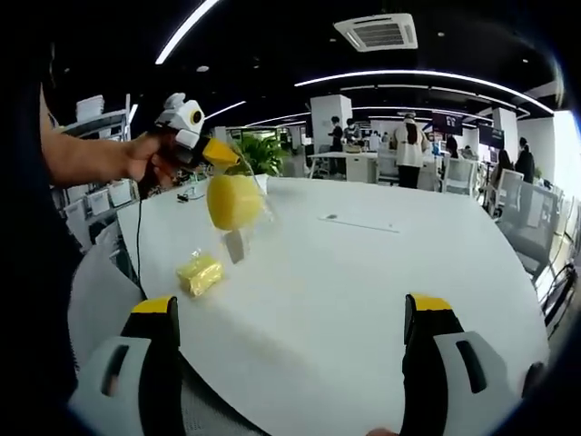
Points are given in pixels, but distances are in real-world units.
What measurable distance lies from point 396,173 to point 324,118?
3300mm

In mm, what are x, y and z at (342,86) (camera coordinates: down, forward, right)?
(-3574, 4364, 1416)

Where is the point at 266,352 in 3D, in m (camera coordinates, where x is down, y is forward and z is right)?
(0.202, 0.224, -0.037)

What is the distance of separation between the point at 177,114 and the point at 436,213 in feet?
2.767

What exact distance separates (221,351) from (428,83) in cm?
564.5

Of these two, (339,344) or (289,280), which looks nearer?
(339,344)

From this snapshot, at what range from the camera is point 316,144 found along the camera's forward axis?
5.564m

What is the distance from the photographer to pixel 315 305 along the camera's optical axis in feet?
1.012

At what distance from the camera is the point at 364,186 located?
1.037 metres

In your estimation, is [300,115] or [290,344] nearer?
[290,344]

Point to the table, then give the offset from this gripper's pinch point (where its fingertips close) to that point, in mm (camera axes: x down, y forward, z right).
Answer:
(363,272), offset (69, 246, 140)

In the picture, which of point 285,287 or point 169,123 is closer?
point 169,123

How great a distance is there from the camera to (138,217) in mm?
897

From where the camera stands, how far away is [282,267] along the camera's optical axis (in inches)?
16.75

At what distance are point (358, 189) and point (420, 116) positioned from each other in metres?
6.472

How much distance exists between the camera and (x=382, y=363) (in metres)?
0.179

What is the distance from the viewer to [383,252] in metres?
0.432

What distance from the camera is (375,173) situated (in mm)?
3191
